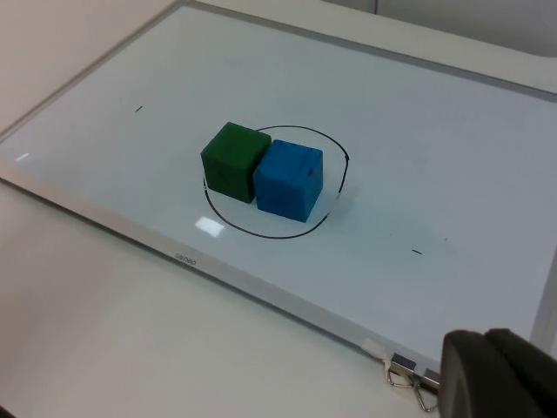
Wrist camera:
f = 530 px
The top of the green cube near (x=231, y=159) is 5.5 cm above the table.
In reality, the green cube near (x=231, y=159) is 5.4 cm wide.
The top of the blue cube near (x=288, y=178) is 5.7 cm above the table.
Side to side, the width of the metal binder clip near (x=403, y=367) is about 2.1 cm.
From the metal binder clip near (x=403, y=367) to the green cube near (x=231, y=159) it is 23.4 cm.
